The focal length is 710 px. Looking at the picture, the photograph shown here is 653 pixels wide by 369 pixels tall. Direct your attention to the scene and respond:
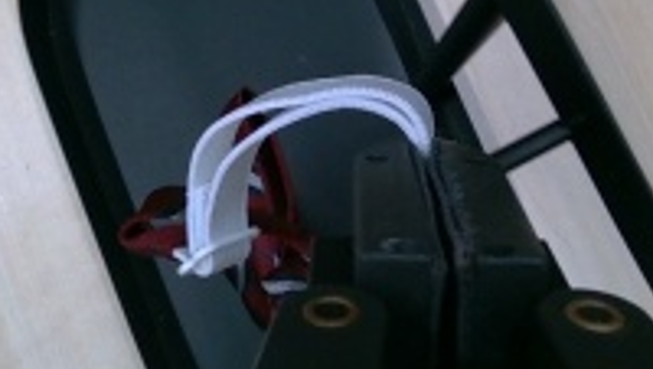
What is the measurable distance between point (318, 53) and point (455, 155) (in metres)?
0.22

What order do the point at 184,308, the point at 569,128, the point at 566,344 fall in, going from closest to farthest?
the point at 566,344
the point at 569,128
the point at 184,308

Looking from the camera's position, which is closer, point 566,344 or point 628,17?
point 566,344

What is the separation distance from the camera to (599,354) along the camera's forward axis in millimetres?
64

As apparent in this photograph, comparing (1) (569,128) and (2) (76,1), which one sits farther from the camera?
(2) (76,1)

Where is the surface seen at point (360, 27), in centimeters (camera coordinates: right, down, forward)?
(1.6, -7.1, 31.6)

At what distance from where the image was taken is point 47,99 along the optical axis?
0.30 meters

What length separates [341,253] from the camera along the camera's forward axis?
8.9 centimetres

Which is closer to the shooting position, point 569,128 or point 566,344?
point 566,344

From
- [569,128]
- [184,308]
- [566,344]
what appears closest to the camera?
[566,344]

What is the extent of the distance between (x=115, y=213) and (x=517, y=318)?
0.26m

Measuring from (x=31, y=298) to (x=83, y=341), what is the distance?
2.9 centimetres

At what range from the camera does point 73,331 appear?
309 mm

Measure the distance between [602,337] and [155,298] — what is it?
26.4 cm

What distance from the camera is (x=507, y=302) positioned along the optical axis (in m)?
0.07

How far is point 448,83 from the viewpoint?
0.872 ft

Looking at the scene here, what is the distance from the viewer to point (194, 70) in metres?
0.31

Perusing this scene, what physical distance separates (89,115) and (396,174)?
24.3 centimetres

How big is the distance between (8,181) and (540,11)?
25.8cm

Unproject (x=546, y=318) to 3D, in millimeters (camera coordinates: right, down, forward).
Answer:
(22, 13, 70)

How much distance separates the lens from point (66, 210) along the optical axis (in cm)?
31.2

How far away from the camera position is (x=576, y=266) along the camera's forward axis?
1.040ft

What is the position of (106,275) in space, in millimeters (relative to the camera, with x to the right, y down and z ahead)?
(-94, 39, 311)
